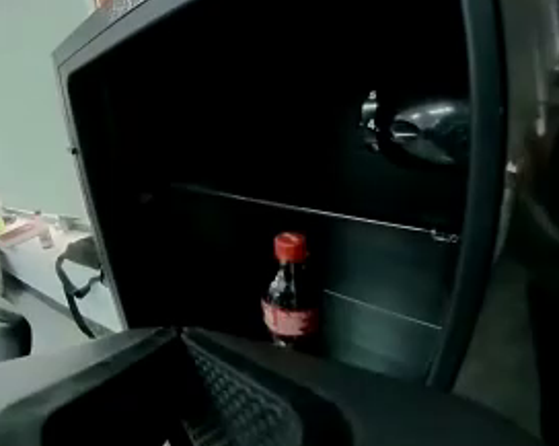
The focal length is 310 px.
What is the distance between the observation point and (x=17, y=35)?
926 millimetres

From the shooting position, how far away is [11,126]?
120.8 centimetres

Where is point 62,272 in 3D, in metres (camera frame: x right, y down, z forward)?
(-0.954, 0.254, 1.174)

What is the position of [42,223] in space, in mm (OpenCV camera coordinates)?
(-1332, 35, 1432)

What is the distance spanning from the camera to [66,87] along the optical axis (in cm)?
24.0

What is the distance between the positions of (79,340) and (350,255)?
4.641ft

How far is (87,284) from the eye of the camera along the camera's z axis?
3.674 ft

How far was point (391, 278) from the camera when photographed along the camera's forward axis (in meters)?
0.480

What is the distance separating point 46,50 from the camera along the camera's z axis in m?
0.913

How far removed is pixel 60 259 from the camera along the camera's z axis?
1.190 metres

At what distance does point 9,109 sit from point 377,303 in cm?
182.8

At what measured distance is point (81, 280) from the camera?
1.178 metres

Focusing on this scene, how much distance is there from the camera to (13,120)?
3.869ft

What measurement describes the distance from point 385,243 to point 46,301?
6.078 feet

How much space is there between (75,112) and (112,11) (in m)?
0.142

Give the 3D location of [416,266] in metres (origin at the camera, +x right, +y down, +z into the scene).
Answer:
(0.195, 0.063, 0.453)
